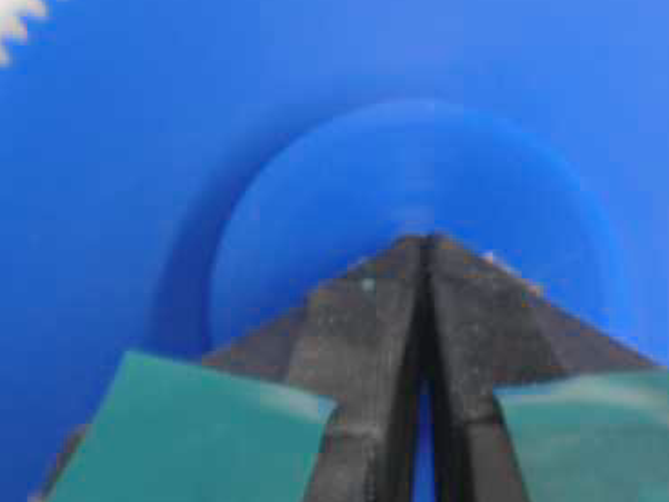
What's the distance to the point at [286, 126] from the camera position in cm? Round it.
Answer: 16cm
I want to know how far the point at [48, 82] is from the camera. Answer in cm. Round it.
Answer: 16cm
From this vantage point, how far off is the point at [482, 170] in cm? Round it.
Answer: 16cm
